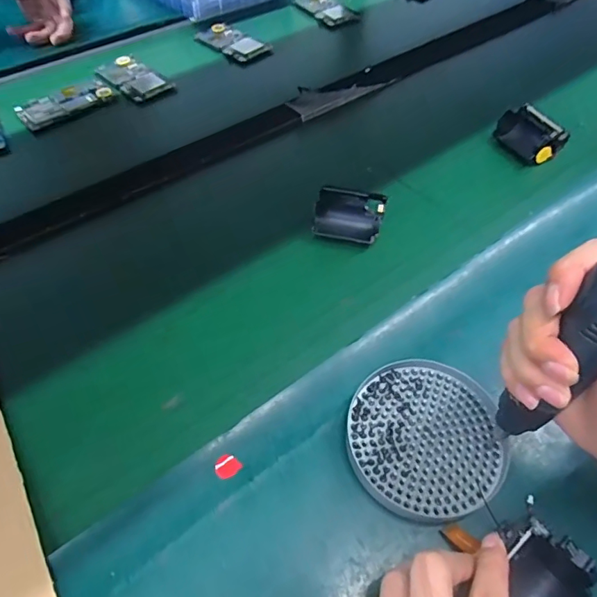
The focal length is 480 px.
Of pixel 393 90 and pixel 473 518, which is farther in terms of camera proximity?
pixel 393 90

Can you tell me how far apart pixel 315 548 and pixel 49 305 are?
0.308m

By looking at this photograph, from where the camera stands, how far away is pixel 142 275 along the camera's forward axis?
1.554ft

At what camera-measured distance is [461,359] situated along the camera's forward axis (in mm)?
423

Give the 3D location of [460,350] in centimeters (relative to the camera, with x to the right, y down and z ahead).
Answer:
(14.5, 4.6, 42.7)

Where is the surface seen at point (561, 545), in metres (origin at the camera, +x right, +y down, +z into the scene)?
(0.156, 0.147, 0.284)

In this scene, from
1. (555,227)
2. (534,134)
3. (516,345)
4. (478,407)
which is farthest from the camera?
(534,134)

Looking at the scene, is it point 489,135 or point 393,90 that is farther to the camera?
point 393,90

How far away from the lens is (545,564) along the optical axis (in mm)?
308

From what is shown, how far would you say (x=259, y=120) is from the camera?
2.047 feet

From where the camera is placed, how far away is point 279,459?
0.351m

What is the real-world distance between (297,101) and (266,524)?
0.506 meters

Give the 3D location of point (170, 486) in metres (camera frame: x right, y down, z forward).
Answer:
(-0.091, 0.133, 0.338)

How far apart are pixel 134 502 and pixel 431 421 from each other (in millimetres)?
222

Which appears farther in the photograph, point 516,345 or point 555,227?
point 555,227

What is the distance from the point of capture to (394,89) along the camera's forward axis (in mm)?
691

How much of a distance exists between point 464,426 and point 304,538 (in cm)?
14.2

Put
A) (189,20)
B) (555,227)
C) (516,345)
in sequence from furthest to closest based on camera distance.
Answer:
(189,20) > (555,227) > (516,345)

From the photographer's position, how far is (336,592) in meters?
0.306

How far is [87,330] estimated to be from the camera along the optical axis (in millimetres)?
426

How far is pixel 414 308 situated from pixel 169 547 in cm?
27.1

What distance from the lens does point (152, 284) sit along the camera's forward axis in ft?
1.540

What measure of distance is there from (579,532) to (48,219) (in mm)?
554
